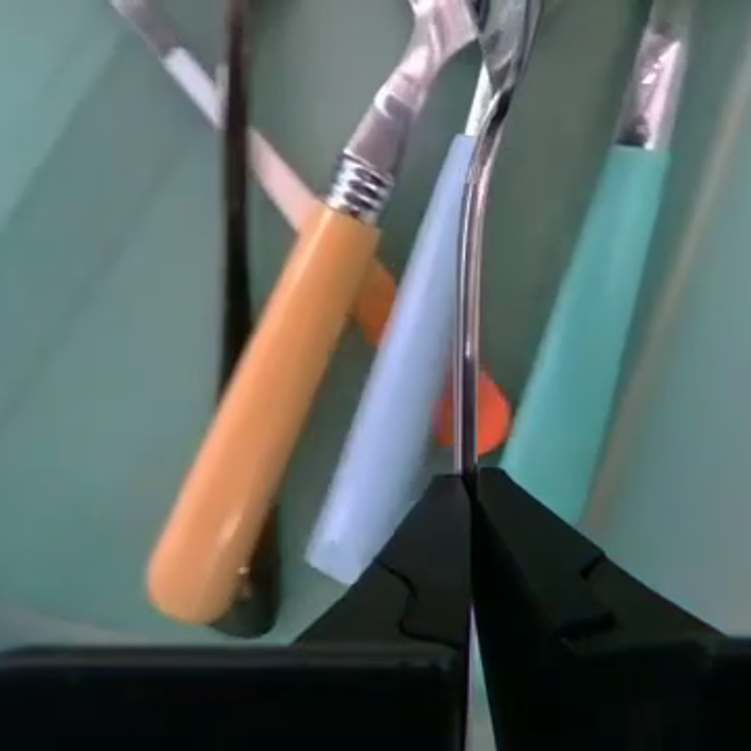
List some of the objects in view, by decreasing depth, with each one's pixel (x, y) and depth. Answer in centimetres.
- black utensil: [253, 612]; 15.6 cm
- orange handled utensil: [220, 514]; 13.3 cm
- orange handled utensil: [282, 186]; 13.1 cm
- teal handled utensil: [553, 449]; 13.1 cm
- light blue handled utensil: [374, 485]; 12.5 cm

